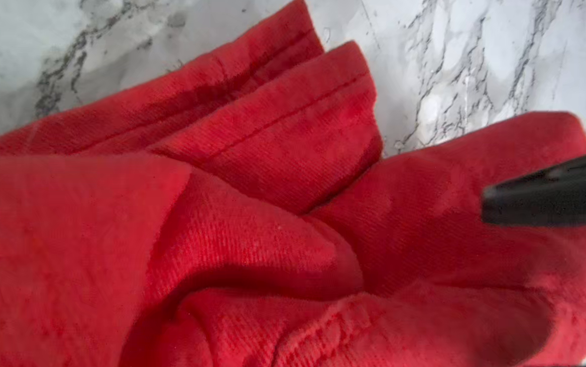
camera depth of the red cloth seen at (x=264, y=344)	7 centimeters
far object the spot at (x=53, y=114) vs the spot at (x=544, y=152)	the spot at (x=544, y=152)
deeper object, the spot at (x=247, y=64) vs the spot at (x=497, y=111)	the spot at (x=497, y=111)
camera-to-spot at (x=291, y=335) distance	8 centimeters
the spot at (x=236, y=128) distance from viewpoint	10 centimeters
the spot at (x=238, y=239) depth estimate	8 centimeters
